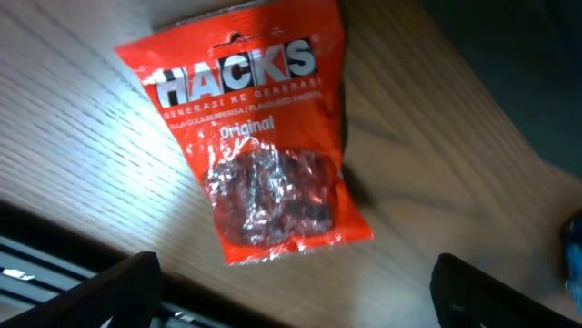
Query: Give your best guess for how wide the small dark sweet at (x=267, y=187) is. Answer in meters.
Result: approximately 0.072 meters
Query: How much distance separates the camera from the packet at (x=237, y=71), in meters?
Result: approximately 0.152 meters
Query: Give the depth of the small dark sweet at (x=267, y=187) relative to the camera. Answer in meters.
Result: approximately 0.174 meters
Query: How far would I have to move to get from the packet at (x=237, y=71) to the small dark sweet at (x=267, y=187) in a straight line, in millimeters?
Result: approximately 66 millimeters
